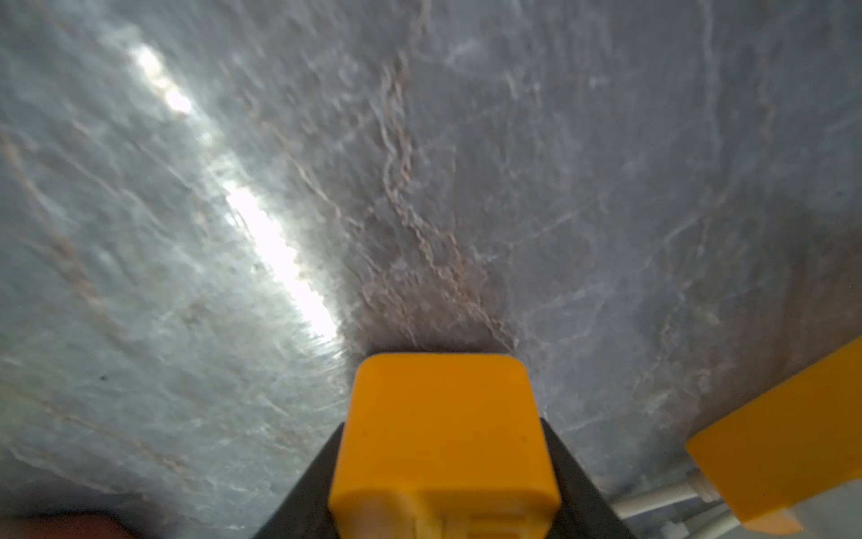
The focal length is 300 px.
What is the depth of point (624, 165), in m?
0.07
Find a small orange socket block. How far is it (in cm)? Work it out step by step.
Location: (444, 470)
Endpoints: (340, 446), (546, 446)
Size in pixels = 546 − 340 = 206 px
True size ≈ 4.5 cm
Distance from the camera = focal length × true size / size in pixels = 300 × 4.5 / 206 = 6.6 cm
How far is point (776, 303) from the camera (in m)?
0.10
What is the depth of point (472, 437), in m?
0.07
